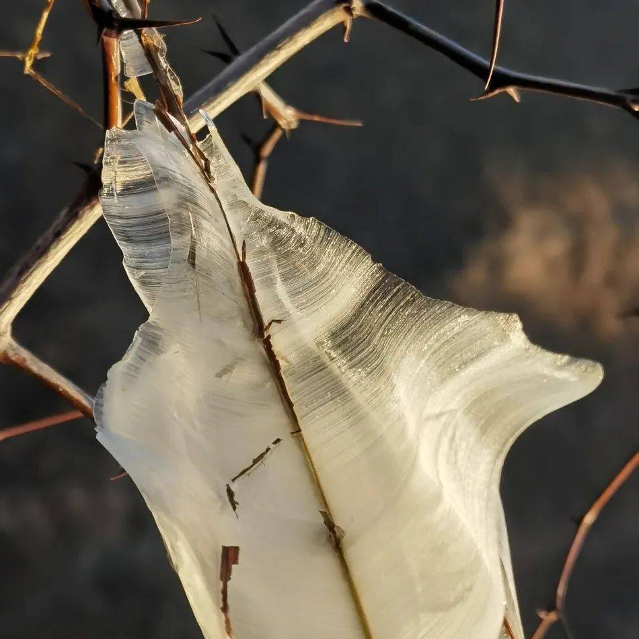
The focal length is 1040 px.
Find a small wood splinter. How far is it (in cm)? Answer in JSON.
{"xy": [224, 580], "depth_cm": 13.6}
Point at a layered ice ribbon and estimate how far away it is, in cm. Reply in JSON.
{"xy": [323, 461], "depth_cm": 13.7}
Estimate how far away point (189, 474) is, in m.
0.135
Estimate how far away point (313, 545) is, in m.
0.136
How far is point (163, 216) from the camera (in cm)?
14.4
